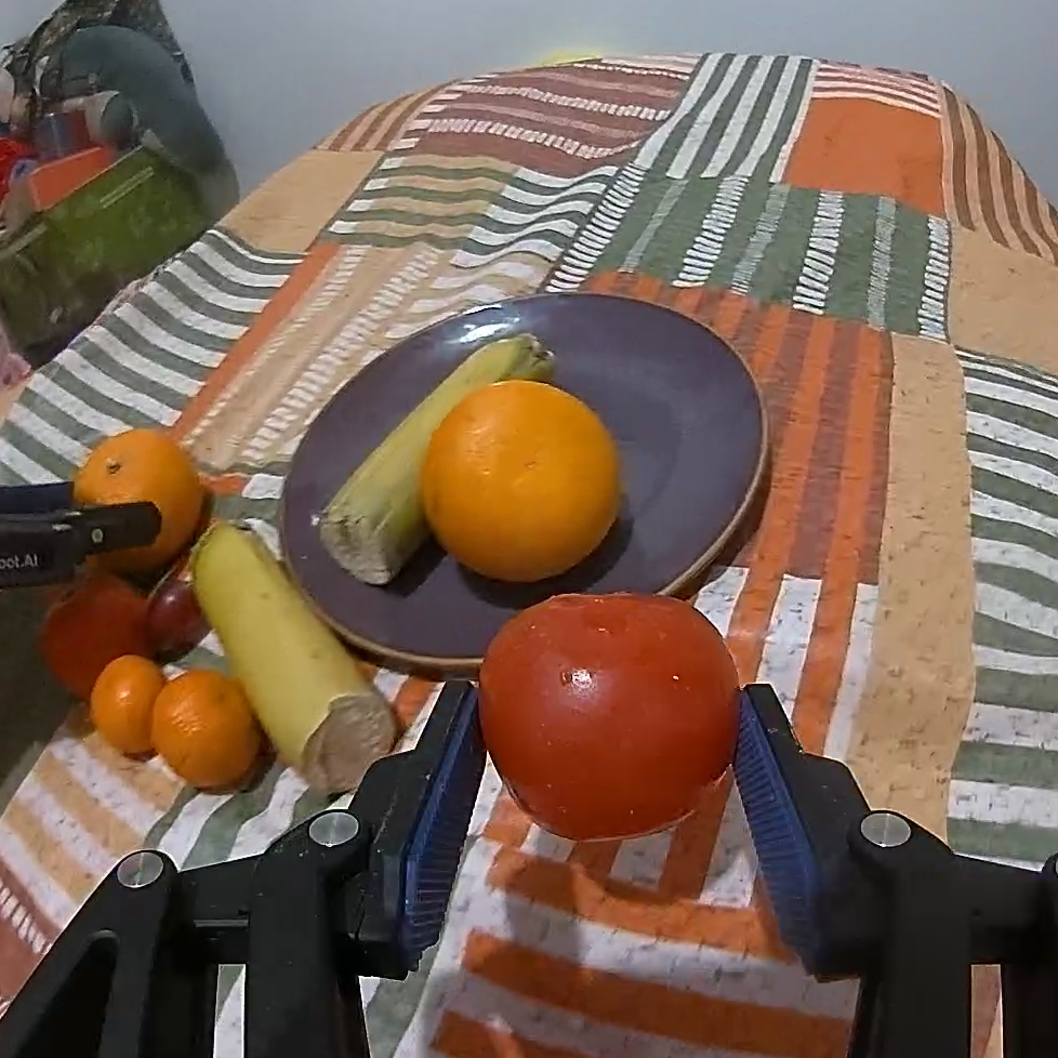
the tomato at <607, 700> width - 4.2cm
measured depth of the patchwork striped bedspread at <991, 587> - 19.5cm
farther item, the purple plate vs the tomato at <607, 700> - the purple plate
